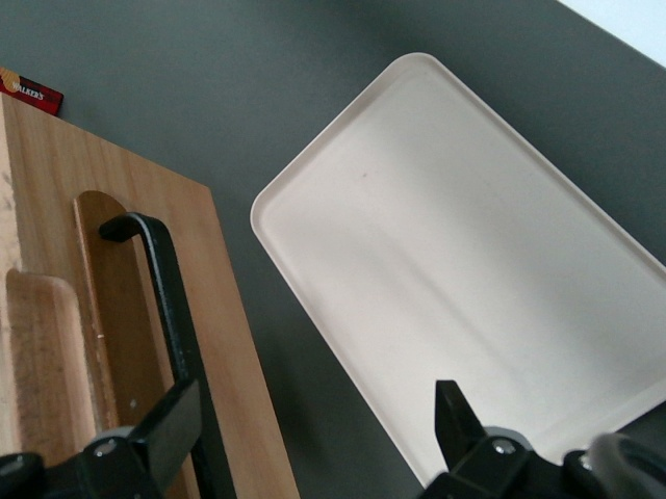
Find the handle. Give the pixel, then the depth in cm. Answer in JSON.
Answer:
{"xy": [167, 303], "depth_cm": 16.8}

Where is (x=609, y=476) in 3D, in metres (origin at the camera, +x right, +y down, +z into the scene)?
(0.057, 0.047, 0.083)

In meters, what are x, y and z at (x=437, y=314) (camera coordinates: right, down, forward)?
(0.095, 0.061, 0.380)

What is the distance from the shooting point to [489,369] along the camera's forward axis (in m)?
0.357

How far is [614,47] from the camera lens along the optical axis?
0.357 metres

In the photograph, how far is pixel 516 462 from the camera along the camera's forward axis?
8.9 centimetres

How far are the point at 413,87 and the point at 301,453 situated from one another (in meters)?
0.401

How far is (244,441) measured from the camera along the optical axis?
20.6 cm

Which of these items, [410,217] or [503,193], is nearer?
[503,193]

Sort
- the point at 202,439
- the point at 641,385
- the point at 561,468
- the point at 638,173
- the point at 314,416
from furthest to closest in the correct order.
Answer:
the point at 314,416 > the point at 638,173 > the point at 641,385 > the point at 202,439 > the point at 561,468

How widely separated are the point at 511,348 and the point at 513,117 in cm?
21.6

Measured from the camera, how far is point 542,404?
0.337 m

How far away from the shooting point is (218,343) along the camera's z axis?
0.729 ft

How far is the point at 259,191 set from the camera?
47.8cm

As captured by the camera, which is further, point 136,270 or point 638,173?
point 638,173

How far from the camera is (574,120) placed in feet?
1.183

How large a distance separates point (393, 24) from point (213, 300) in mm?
374

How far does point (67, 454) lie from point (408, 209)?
0.334 meters
